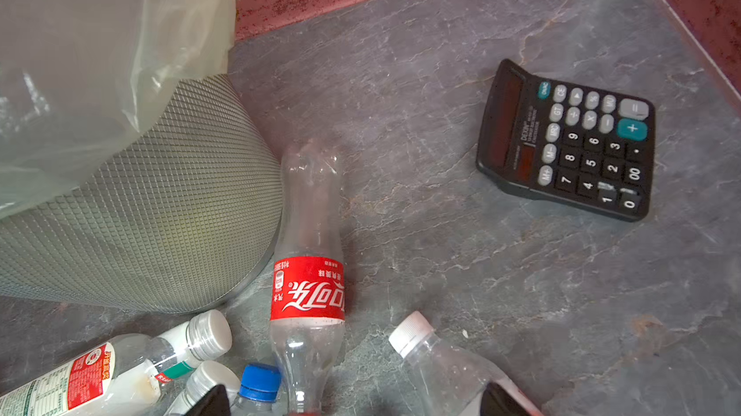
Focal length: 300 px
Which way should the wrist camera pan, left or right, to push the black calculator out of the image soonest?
left
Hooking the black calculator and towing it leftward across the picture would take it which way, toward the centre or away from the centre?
toward the centre
